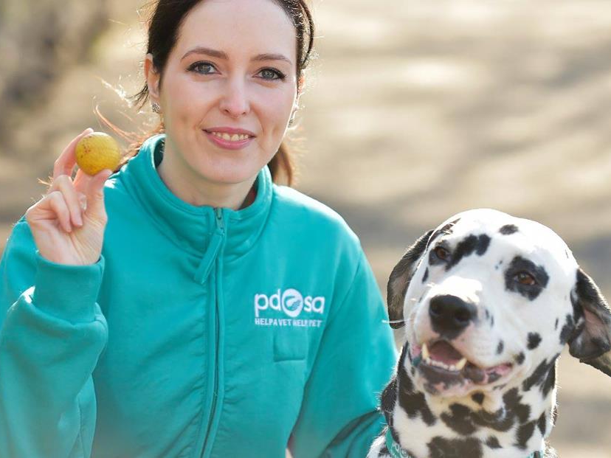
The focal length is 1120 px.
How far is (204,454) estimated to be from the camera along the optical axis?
3.01 m

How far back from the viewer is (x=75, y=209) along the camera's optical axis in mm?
2478

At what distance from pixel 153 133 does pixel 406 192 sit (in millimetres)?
5006

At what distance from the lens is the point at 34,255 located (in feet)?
9.23

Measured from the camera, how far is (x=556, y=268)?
2.65 meters

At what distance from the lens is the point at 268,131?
119 inches

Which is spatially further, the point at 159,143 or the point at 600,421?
the point at 600,421

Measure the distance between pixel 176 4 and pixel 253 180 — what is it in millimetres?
539

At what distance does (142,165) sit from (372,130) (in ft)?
20.8

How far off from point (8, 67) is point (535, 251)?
7567 millimetres

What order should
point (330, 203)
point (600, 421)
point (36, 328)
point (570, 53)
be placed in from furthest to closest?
point (570, 53)
point (330, 203)
point (600, 421)
point (36, 328)

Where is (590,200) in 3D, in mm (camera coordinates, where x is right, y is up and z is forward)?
(2030, 200, 8003)

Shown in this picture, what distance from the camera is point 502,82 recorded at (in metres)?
9.83

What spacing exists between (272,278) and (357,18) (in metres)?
8.82

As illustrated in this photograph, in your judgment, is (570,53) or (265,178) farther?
(570,53)

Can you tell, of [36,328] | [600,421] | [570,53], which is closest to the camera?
[36,328]

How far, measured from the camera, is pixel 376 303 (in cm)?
333

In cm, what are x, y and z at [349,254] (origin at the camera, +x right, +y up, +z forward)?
(13, -7, 329)

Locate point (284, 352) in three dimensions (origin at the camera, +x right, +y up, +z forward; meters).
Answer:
(-0.06, -0.34, 3.10)

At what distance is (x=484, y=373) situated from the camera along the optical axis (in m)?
2.57

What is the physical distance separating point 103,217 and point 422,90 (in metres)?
7.60

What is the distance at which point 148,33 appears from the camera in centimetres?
316

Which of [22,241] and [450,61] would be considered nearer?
[22,241]
